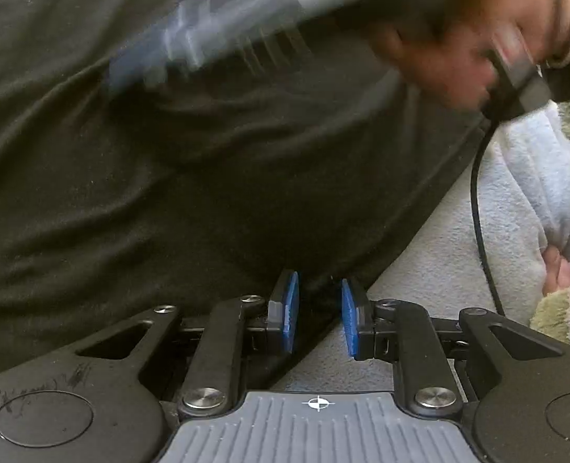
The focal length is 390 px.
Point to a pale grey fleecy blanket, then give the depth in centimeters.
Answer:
(429, 267), 18.9 centimeters

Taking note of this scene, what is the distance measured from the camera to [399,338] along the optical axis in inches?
3.44

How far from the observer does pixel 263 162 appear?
0.582 ft

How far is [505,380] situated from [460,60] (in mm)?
119

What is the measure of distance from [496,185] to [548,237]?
6.9 cm

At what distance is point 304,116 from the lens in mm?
201

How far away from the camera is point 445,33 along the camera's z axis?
120 mm

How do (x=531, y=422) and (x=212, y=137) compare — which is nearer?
(x=531, y=422)

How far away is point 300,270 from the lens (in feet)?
0.53

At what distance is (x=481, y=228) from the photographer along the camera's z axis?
8.52 inches

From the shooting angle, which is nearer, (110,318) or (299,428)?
(299,428)

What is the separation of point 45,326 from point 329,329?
0.356 feet

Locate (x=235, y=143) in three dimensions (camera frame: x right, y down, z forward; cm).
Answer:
(-2.4, -4.1, 17.7)

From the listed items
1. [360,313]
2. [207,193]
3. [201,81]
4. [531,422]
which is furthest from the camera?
[201,81]

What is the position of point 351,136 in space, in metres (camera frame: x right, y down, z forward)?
(0.036, -0.052, 0.207)

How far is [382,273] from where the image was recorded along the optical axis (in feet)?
0.58

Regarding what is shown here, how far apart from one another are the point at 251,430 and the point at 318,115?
0.582 ft

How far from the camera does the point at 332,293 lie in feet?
0.53
